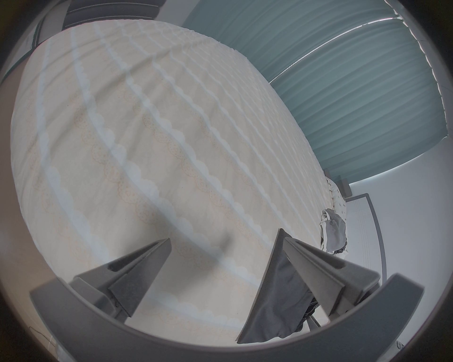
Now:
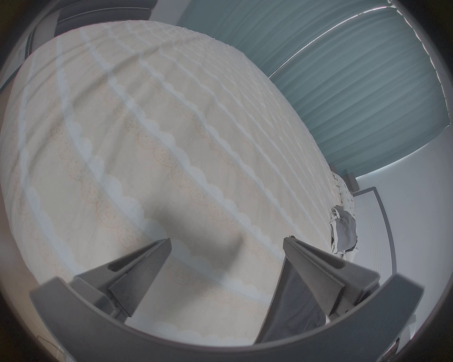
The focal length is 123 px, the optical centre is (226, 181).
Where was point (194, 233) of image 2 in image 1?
[197, 214]
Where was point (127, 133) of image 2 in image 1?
[145, 128]
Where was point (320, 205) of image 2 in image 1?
[310, 206]
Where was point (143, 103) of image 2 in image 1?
[158, 103]
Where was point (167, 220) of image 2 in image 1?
[177, 201]
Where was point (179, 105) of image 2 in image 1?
[188, 108]
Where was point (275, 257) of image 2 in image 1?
[265, 244]
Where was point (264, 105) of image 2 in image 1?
[262, 111]
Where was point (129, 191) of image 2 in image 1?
[147, 175]
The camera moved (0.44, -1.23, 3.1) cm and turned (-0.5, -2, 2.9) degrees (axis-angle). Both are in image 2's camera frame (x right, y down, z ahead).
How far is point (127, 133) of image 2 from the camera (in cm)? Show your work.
In image 1: (145, 128)
Lens distortion: too large to triangulate
Depth ≈ 10.5 cm
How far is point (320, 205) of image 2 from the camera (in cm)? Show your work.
In image 1: (310, 206)
Lens distortion: too large to triangulate
Depth ≈ 41.0 cm
